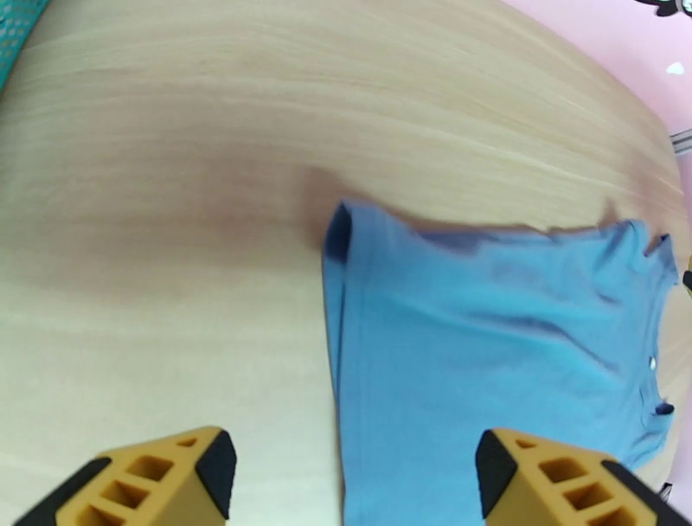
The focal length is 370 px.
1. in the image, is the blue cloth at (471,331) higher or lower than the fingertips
higher
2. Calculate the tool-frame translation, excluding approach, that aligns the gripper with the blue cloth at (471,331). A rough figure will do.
right: 3 inches and down: 2 inches
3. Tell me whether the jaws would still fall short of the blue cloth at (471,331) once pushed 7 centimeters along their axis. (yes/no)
yes
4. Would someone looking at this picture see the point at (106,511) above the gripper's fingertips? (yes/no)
no
